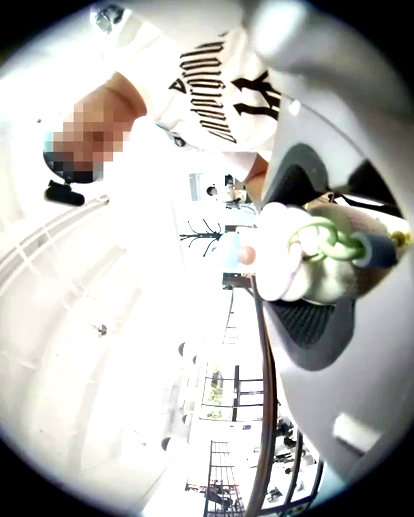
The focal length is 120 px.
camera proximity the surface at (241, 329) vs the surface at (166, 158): The surface at (166, 158).
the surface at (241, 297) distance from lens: 272 cm.
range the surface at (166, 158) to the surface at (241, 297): 310 cm.
